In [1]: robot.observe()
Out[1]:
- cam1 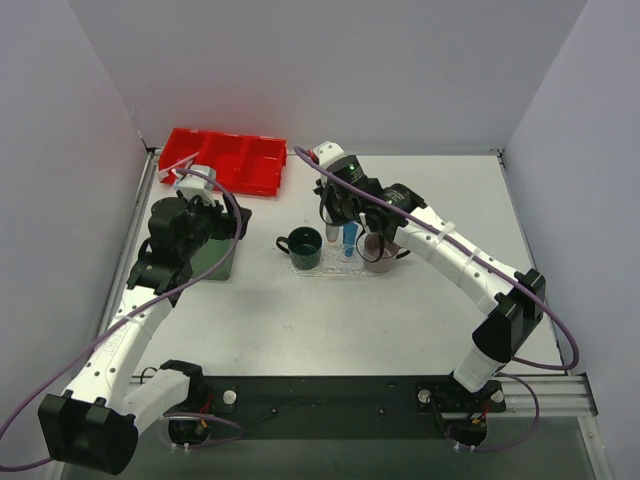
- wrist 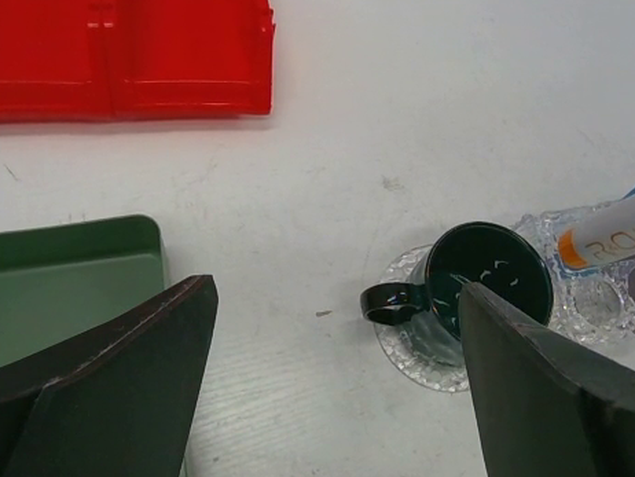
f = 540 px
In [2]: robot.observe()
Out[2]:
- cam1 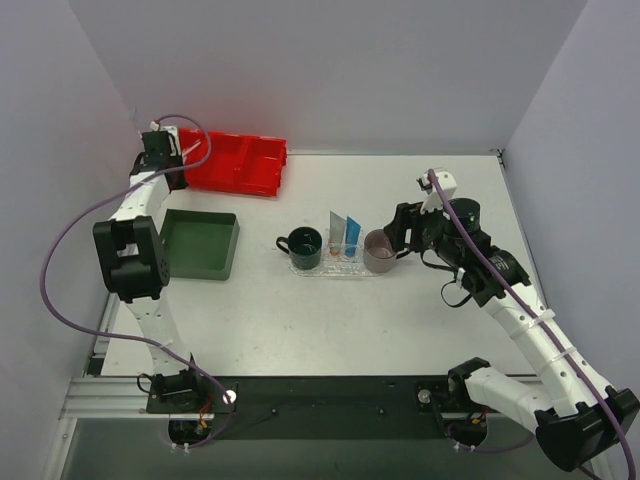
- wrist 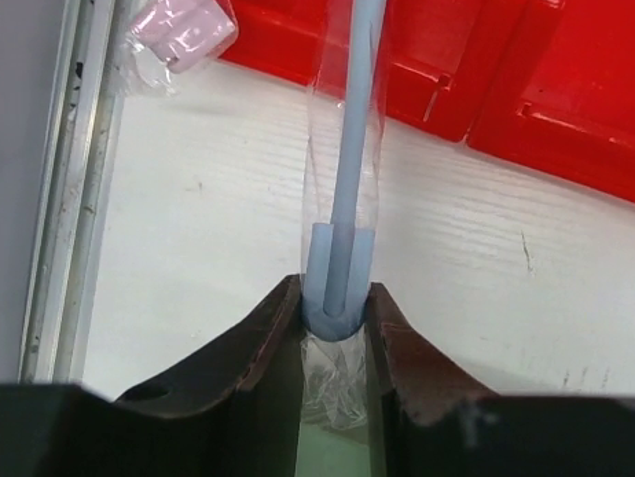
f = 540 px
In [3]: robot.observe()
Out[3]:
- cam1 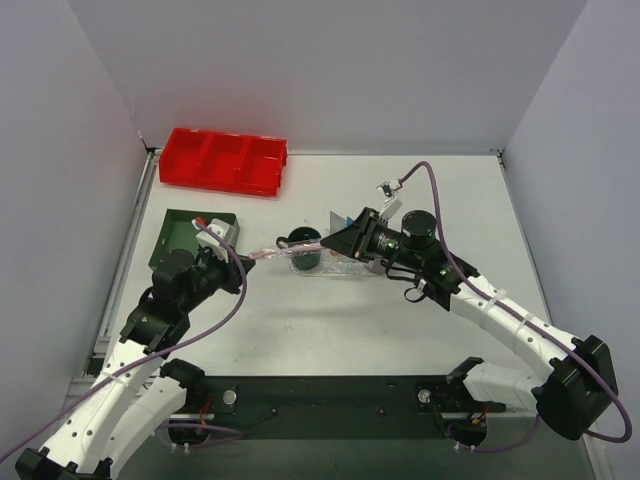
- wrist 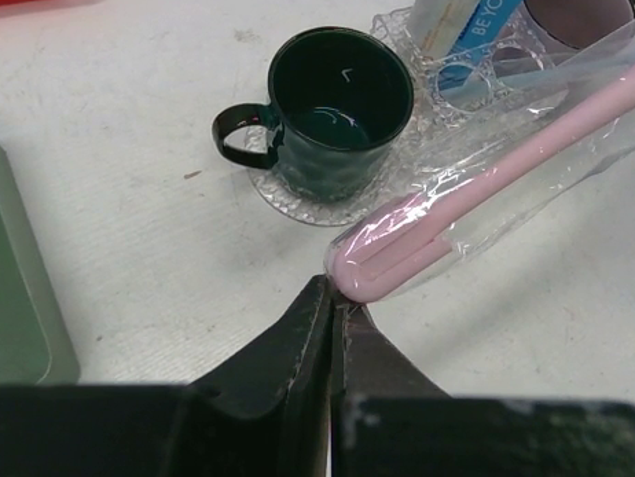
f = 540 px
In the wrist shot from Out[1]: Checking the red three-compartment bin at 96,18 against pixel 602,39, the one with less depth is the red three-compartment bin at 96,18.
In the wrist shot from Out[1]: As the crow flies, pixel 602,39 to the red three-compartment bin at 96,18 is 51.3cm.
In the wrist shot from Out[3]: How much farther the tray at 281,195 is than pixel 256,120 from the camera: 6.7cm.
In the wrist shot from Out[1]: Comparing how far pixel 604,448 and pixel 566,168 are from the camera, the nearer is pixel 604,448.
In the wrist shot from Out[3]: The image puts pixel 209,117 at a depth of 40.2cm.
